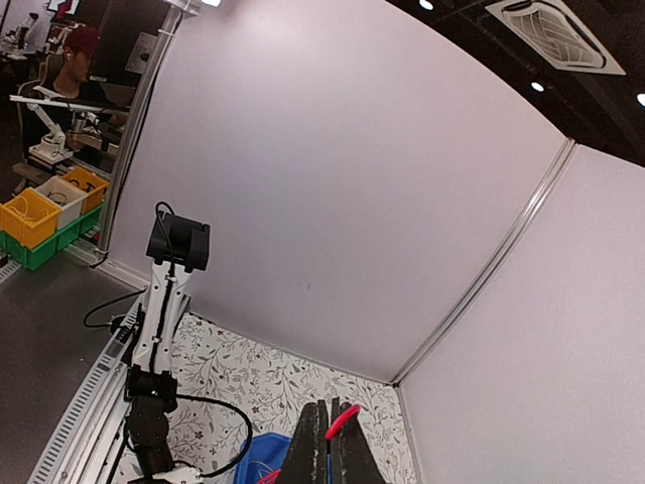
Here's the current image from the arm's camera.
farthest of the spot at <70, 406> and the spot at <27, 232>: the spot at <27, 232>
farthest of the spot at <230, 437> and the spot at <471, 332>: the spot at <471, 332>
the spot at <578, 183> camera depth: 71.3cm
